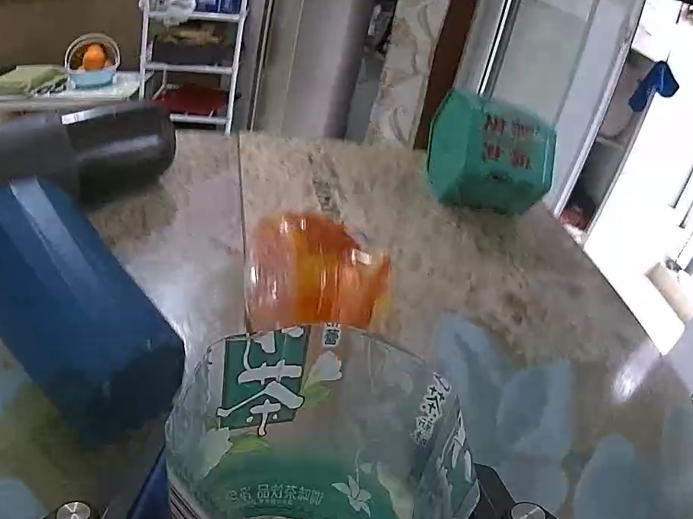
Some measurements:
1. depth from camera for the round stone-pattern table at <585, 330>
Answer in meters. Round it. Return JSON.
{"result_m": 0.31}
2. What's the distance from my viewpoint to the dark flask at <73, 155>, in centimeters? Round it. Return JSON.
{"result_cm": 26}
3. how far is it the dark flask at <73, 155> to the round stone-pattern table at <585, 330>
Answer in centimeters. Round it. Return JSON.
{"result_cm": 38}
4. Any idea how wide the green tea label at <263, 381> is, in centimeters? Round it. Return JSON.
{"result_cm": 2}
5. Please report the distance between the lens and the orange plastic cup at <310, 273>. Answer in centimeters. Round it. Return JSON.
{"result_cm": 21}
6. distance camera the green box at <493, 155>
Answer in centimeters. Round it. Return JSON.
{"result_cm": 35}
